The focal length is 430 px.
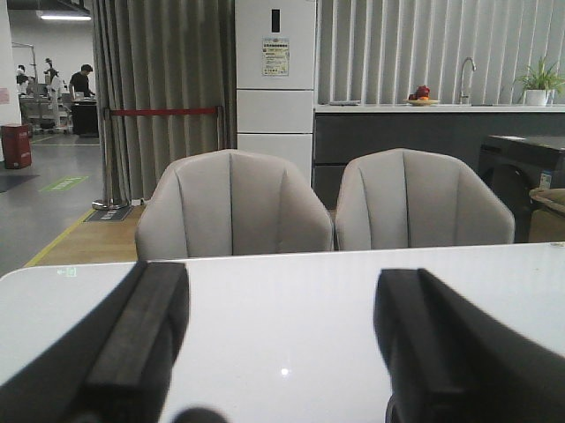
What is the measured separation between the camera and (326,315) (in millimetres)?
659

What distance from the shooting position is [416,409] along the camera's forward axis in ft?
0.27

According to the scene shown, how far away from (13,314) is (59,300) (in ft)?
0.21

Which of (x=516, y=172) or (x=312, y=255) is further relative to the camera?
(x=516, y=172)

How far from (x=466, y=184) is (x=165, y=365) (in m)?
1.22

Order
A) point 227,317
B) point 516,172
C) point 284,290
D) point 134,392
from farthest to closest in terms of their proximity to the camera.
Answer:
point 516,172 > point 284,290 > point 227,317 > point 134,392

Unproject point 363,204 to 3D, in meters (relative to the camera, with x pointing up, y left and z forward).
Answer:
(-0.035, -0.216, 1.168)

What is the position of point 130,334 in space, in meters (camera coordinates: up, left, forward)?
(-0.029, 0.031, 0.088)

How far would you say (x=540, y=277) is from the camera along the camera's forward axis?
795 mm

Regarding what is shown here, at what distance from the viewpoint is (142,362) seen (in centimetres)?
8.2

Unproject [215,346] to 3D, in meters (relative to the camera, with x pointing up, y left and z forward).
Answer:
(-0.205, 0.089, 0.576)

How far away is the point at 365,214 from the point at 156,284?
1.10 metres

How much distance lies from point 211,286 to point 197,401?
278mm

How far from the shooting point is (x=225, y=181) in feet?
3.79

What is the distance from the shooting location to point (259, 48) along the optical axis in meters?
3.03

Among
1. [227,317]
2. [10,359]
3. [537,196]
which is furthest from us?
[537,196]

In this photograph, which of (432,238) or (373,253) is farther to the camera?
(432,238)

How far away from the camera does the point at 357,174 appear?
119.0 cm

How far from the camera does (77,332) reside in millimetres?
88

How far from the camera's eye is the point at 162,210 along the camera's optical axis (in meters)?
1.04

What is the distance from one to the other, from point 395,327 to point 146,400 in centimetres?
5.4

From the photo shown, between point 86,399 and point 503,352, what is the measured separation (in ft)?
0.23

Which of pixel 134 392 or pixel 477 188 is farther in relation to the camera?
pixel 477 188
